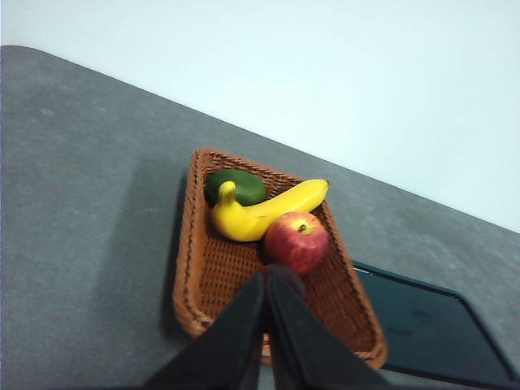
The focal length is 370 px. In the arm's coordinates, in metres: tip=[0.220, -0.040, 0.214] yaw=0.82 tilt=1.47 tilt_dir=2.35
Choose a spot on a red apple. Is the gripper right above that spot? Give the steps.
Red apple: at (296, 240)
Going straight down, the gripper lands: below the picture
Gap right in the picture: about 0.082 m
Gap up in the picture: about 0.229 m
Picture right, in the arm's axes = (cos(yaw), sin(yaw)) = (cos(0.82), sin(0.82)) = (0.682, 0.731)
Picture up, in the arm's axes = (-sin(yaw), cos(yaw)) = (-0.731, 0.682)
Move = gap right * picture right + gap up * picture up = 0.082 * (0.682, 0.731) + 0.229 * (-0.731, 0.682) = (-0.111, 0.216) m
Target = tip + move = (0.220, -0.040) + (-0.111, 0.216) = (0.109, 0.176) m
Length of the move = sqrt((-0.111)^2 + 0.216^2) = 0.243 m
Lined up (within 0.02 m)? 0.243 >= 0.02, so no
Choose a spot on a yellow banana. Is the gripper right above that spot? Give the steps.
Yellow banana: at (268, 213)
Going straight down, the gripper lands: below the picture
Gap right in the picture: about 0.054 m
Gap up in the picture: about 0.286 m
Picture right, in the arm's axes = (cos(yaw), sin(yaw)) = (cos(0.82), sin(0.82)) = (0.682, 0.731)
Picture up, in the arm's axes = (-sin(yaw), cos(yaw)) = (-0.731, 0.682)
Move = gap right * picture right + gap up * picture up = 0.054 * (0.682, 0.731) + 0.286 * (-0.731, 0.682) = (-0.172, 0.235) m
Target = tip + move = (0.220, -0.040) + (-0.172, 0.235) = (0.048, 0.195) m
Length of the move = sqrt((-0.172)^2 + 0.235^2) = 0.291 m
Lined up (within 0.02 m)? 0.291 >= 0.02, so no
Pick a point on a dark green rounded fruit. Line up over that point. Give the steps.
Dark green rounded fruit: at (241, 185)
Going straight down, the gripper lands: below the picture
Gap right in the picture: about 0.016 m
Gap up in the picture: about 0.319 m
Picture right, in the arm's axes = (cos(yaw), sin(yaw)) = (cos(0.82), sin(0.82)) = (0.682, 0.731)
Picture up, in the arm's axes = (-sin(yaw), cos(yaw)) = (-0.731, 0.682)
Move = gap right * picture right + gap up * picture up = 0.016 * (0.682, 0.731) + 0.319 * (-0.731, 0.682) = (-0.222, 0.229) m
Target = tip + move = (0.220, -0.040) + (-0.222, 0.229) = (-0.002, 0.189) m
Length of the move = sqrt((-0.222)^2 + 0.229^2) = 0.319 m
Lined up already (within 0.02 m)? 0.319 >= 0.02, so no
